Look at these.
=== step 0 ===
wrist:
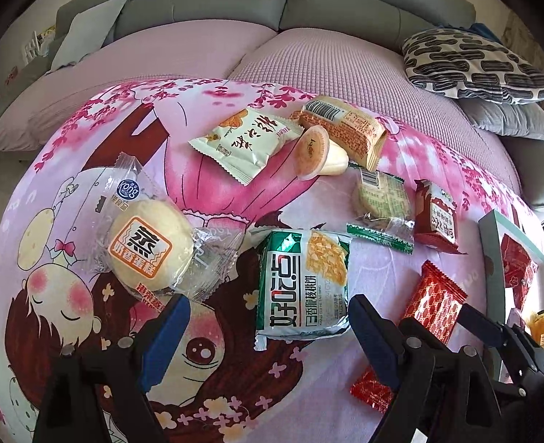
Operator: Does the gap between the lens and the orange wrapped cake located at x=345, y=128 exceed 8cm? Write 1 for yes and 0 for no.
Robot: 1
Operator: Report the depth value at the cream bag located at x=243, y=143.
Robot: about 17.8cm
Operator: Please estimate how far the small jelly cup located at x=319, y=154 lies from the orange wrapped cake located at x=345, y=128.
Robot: about 4.4cm
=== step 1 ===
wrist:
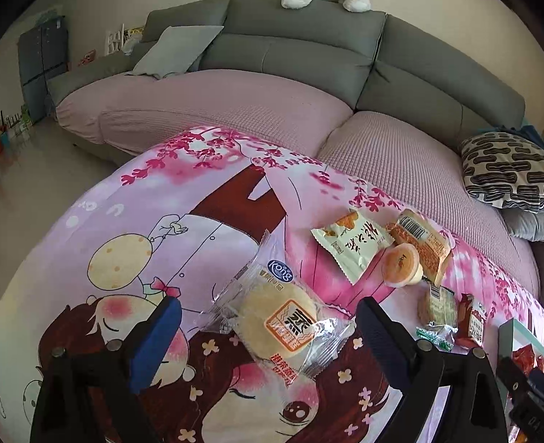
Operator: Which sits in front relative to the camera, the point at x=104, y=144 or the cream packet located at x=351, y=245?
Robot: the cream packet located at x=351, y=245
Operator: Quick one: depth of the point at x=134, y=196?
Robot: about 21.7cm
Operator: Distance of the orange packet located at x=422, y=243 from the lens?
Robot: about 20.7cm
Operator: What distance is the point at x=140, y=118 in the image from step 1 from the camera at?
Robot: about 49.0cm
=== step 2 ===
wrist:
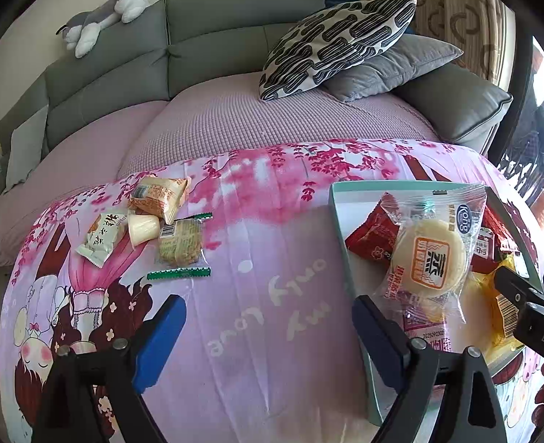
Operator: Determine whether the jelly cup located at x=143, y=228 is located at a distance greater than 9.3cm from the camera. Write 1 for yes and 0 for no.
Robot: 1
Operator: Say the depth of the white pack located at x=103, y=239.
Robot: about 22.4cm
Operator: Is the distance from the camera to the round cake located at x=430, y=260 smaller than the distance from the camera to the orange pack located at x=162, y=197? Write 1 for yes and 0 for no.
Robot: 1
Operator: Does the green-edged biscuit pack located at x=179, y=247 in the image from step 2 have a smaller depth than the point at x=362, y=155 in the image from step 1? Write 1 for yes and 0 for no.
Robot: 1
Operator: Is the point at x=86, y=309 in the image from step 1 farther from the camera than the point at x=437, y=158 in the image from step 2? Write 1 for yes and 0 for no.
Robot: 0
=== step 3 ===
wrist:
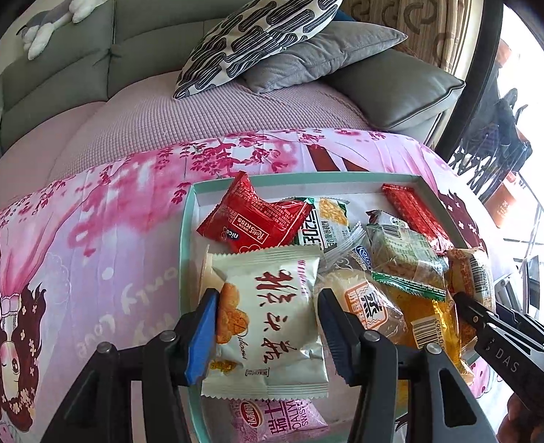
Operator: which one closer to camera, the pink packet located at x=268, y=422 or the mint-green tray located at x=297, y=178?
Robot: the pink packet
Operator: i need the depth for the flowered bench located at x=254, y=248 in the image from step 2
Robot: about 22.1cm
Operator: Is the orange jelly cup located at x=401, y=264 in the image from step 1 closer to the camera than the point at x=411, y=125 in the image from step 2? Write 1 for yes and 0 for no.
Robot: 1
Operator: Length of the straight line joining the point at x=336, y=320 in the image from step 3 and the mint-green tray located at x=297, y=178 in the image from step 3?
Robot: about 17.0cm
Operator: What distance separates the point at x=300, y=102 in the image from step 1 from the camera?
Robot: about 57.5cm
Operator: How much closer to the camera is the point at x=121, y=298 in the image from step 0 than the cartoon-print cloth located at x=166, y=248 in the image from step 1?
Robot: 5.5cm
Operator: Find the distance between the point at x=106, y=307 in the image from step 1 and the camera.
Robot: about 13.7cm
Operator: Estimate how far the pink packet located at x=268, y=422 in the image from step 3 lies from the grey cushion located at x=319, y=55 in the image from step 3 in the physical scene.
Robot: about 56.1cm
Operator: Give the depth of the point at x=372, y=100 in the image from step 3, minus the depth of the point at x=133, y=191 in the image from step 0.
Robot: 29.4cm
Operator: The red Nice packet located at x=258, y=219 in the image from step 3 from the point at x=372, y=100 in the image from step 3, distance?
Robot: about 42.7cm
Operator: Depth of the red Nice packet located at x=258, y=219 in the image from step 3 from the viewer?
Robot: about 16.6cm
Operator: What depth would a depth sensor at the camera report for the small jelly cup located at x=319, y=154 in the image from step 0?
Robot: about 16.6cm
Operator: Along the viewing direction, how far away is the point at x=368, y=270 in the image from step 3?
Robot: about 13.4cm
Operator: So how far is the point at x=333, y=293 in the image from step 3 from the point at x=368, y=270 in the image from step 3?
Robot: about 4.6cm
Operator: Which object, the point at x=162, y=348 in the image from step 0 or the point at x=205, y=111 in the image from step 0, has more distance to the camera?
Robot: the point at x=205, y=111 in the image from step 0
